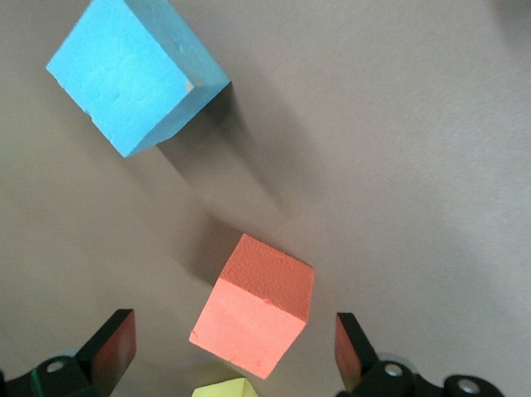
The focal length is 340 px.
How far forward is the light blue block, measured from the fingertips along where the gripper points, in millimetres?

13 mm

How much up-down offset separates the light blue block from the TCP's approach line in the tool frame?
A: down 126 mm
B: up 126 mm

B: up 126 mm

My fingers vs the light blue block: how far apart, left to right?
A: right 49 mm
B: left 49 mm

B: left 49 mm

